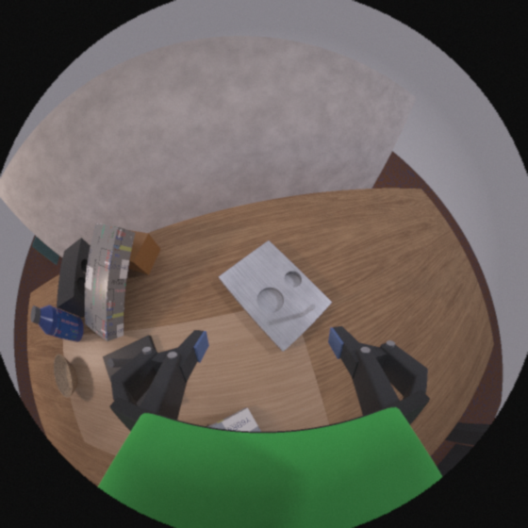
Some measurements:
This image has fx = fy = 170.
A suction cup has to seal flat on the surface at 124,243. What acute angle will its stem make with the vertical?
about 90 deg

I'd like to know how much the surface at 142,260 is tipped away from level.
about 90 deg

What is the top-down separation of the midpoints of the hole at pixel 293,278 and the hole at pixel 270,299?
about 0.05 metres

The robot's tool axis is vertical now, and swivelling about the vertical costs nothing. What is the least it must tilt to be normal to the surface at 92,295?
about 23 deg

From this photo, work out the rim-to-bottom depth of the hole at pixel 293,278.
about 0.01 metres

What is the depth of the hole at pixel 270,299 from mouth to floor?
about 0.01 metres

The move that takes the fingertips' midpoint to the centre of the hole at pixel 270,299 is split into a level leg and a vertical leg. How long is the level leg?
about 0.06 metres

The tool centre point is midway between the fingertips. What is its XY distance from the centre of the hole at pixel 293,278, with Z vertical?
about 0.10 metres

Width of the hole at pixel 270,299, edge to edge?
about 0.04 metres

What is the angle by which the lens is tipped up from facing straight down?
about 27 deg

